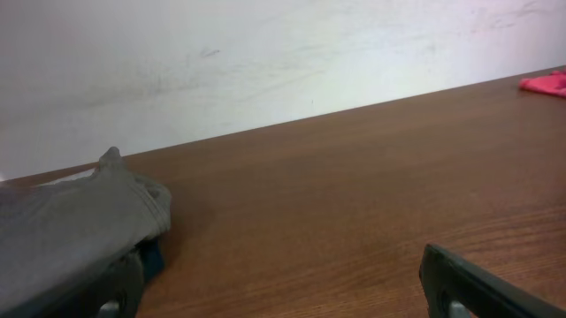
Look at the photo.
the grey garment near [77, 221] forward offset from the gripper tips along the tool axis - 0.165m
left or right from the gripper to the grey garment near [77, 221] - left
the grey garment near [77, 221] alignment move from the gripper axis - 0.213m left / 0.115m down
